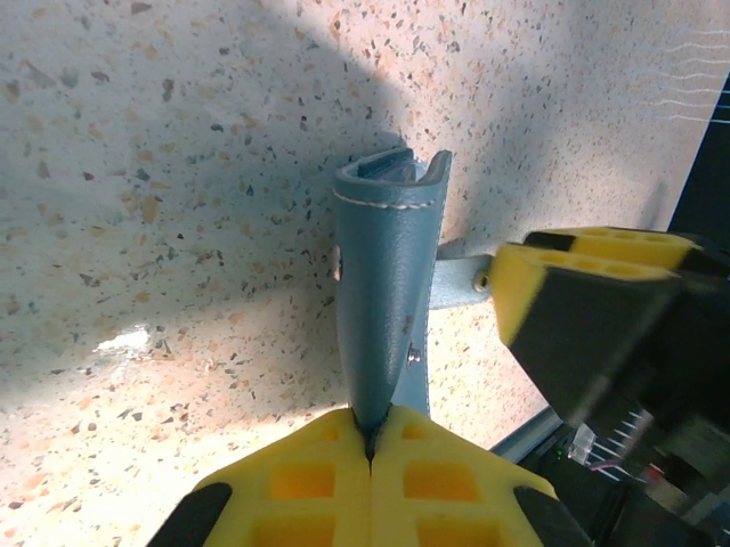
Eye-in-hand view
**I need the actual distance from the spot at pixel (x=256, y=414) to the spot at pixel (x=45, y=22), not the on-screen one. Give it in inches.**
4.3

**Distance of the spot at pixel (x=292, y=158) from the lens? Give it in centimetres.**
11.6

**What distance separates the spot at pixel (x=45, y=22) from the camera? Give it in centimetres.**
7.2

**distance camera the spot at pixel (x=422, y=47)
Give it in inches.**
5.4

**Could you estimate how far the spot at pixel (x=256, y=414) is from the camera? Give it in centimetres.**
13.7

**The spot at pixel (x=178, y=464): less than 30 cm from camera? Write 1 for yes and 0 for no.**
1

